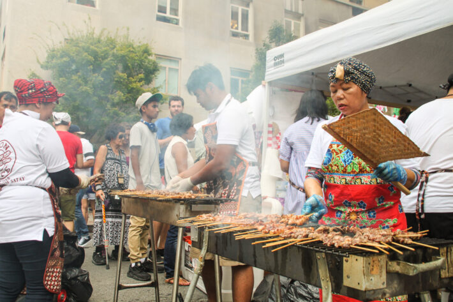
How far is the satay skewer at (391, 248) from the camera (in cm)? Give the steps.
Endpoints: (381, 242), (402, 254)
Actual size ≈ 8.7 cm
Size in pixels = sqrt((402 - 381)^2 + (254 - 242)^2) = 24 px
Focal length ≈ 350 px
Distance from the camera = focal length * actual size / size in pixels = 350 * 8.7 / 24 = 126.9 cm
